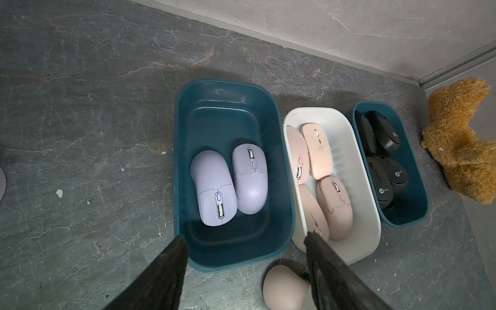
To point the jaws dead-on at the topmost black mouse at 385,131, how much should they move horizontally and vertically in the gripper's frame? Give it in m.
0.30 metres to the right, 0.05 metres down
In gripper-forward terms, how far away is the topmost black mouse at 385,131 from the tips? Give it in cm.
Roughly 29 centimetres
